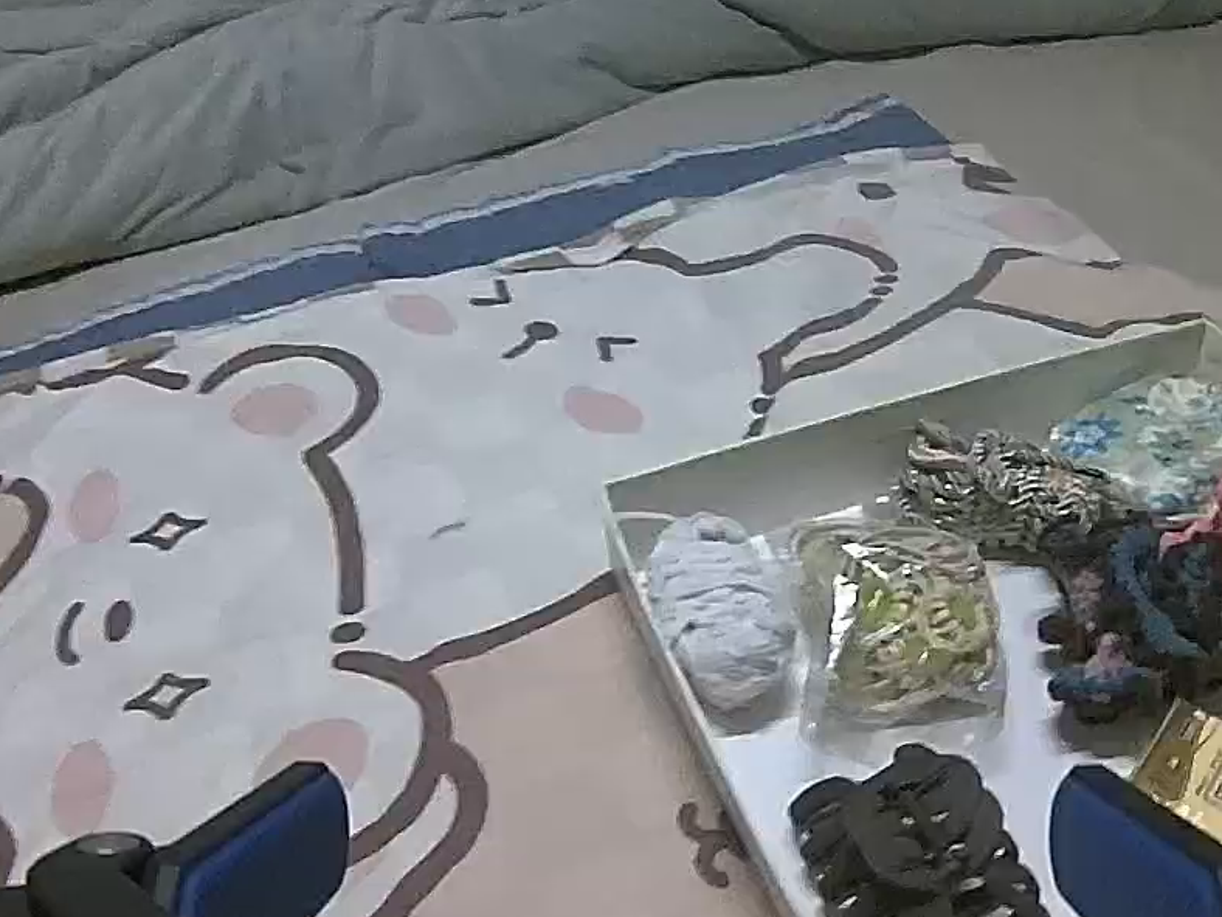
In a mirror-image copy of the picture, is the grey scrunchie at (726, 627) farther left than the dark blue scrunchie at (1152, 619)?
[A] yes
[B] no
B
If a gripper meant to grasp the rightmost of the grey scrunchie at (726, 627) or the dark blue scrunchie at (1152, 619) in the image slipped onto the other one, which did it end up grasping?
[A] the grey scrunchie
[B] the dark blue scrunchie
A
